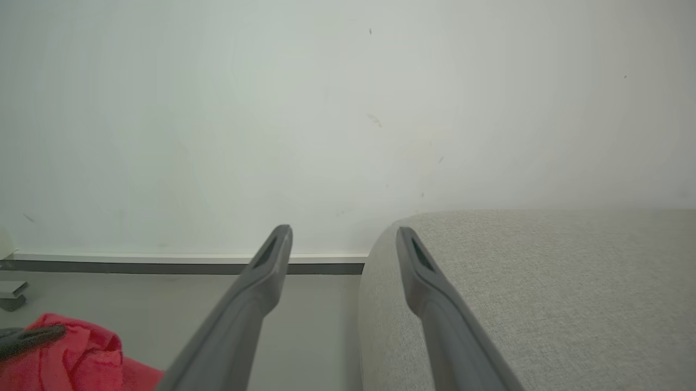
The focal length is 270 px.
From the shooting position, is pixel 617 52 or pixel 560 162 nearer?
pixel 617 52

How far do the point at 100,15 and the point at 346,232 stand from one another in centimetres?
66.7

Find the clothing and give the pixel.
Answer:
[76, 358]

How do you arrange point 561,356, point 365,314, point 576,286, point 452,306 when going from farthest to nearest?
point 365,314, point 576,286, point 561,356, point 452,306

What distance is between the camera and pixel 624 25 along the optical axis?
471mm

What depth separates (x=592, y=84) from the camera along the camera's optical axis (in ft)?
1.733

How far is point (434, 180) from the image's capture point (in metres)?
0.638

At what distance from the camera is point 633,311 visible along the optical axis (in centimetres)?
21.1

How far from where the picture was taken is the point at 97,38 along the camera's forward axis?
0.477 metres

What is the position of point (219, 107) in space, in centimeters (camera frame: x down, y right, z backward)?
(-22.8, -26.5, -54.8)

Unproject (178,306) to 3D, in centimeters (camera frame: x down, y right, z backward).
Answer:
(23.0, -43.3, -67.0)

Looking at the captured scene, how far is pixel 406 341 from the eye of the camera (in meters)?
0.258

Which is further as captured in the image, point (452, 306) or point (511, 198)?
point (511, 198)

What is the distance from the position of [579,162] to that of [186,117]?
2.970 ft

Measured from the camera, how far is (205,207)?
66.1 cm

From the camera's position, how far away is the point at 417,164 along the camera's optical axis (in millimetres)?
617

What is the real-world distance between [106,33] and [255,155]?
34.9 centimetres

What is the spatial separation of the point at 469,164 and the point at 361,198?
265 millimetres
